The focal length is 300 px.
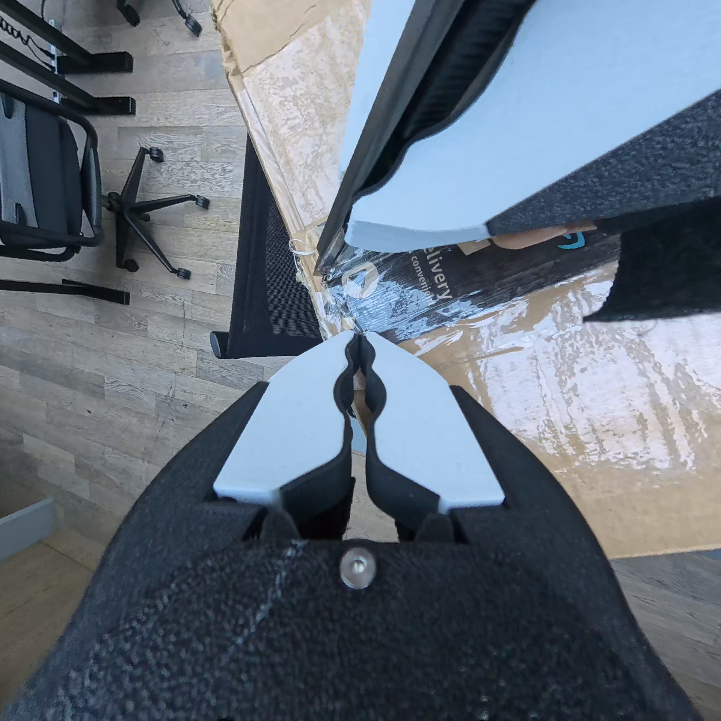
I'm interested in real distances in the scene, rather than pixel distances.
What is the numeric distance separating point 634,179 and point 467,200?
0.027 meters

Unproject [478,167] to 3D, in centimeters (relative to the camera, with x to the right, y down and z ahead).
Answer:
(2.3, -3.8, 6.0)

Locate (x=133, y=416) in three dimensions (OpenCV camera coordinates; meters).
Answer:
(-1.480, 0.367, 1.975)

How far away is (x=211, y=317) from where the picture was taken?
66.35 inches

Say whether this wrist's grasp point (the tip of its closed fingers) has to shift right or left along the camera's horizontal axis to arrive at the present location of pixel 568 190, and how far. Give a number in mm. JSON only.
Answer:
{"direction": "right", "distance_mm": 35}

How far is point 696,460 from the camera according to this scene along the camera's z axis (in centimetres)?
11.4

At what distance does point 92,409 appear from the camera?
82.09 inches

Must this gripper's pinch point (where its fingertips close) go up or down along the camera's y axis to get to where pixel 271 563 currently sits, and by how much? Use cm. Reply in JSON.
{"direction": "down", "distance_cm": 4.4}

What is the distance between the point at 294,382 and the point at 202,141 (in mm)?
2014

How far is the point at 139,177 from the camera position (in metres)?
1.561

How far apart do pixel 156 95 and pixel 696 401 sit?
238.6 cm

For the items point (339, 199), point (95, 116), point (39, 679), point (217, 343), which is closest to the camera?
point (39, 679)

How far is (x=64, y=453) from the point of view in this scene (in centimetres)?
224.7

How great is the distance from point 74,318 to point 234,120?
1.655m

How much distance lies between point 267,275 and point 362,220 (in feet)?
1.387

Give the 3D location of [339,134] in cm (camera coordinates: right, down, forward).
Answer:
(-0.9, -10.2, 13.6)

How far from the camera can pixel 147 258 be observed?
176.5cm

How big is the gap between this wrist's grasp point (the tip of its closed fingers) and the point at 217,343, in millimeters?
363

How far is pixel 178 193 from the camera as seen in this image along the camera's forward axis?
64.74 inches

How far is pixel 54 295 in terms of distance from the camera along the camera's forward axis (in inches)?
80.51

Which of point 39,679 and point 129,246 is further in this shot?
point 129,246

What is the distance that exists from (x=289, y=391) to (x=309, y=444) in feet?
0.071

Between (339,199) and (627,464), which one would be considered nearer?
(339,199)

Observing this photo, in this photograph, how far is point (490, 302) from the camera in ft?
0.422

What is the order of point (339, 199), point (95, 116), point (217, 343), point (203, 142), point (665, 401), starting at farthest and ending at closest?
point (95, 116), point (203, 142), point (217, 343), point (665, 401), point (339, 199)

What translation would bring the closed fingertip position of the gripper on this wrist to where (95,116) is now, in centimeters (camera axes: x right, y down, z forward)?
(-152.6, -139.4, 160.0)

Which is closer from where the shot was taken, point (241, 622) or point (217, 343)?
point (241, 622)
